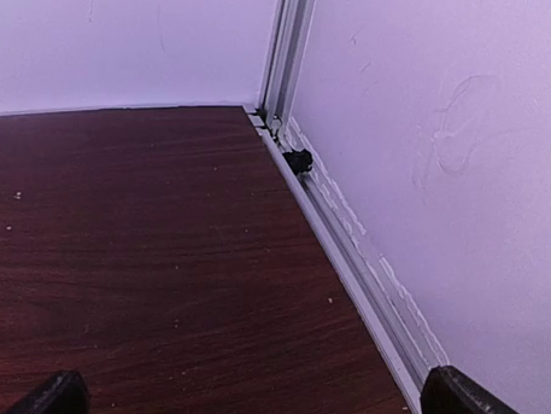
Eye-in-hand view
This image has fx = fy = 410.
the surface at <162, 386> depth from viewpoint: 19 cm
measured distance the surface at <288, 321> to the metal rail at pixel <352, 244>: 12 cm
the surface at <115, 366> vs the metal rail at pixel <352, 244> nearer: the surface at <115, 366>
